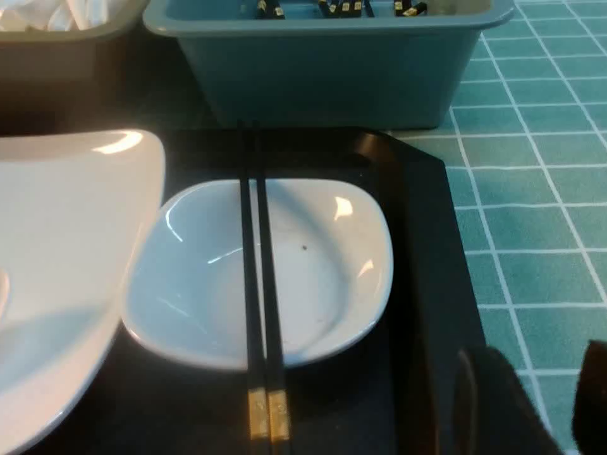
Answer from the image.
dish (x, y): 324,265
